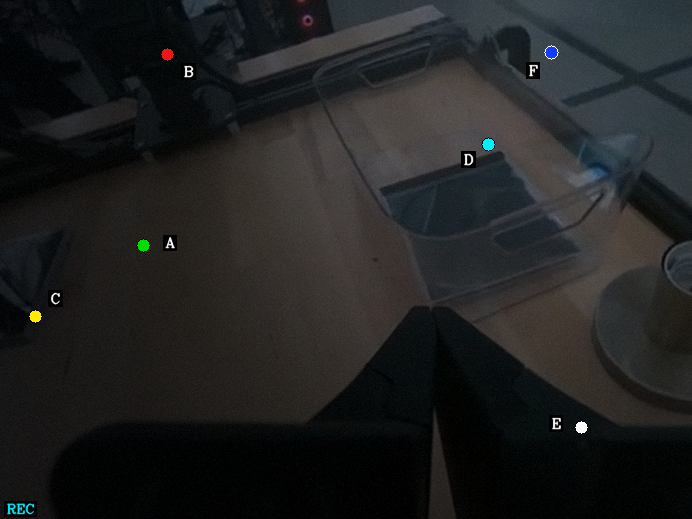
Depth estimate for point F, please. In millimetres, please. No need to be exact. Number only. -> 2319
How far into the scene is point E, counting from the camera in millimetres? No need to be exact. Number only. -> 54
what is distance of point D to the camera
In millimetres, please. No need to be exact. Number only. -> 471
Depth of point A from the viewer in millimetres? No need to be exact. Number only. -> 477
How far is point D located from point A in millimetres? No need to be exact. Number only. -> 362
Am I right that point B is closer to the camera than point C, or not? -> Nope.
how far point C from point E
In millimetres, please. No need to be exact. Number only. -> 486
